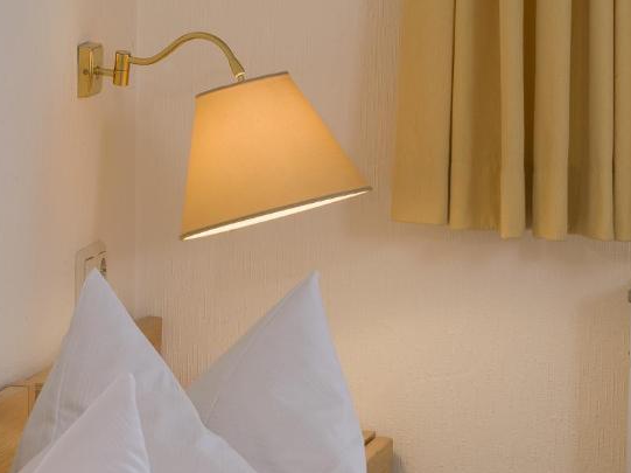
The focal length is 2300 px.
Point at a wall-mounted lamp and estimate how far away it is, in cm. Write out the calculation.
Pixel: (243, 145)
Edge pixels: (77, 49), (350, 197)
Apparent span = sqrt((350 - 77)**2 + (197 - 49)**2) = 311 px
Physical span ~ 45.5 cm
Distance = focal length * physical span / apparent span = 2300 * 45.5 / 311 = 336.5 cm
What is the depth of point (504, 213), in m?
3.884
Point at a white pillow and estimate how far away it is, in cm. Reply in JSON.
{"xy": [252, 419], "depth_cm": 315.0}
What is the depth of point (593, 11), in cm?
380.6
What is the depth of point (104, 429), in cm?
264.4
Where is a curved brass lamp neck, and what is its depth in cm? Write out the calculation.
Pixel: (127, 60)
Edge pixels: (77, 70), (232, 51)
Apparent span = sqrt((232 - 77)**2 + (70 - 51)**2) = 156 px
Physical span ~ 25.2 cm
Distance = focal length * physical span / apparent span = 2300 * 25.2 / 156 = 371.5 cm
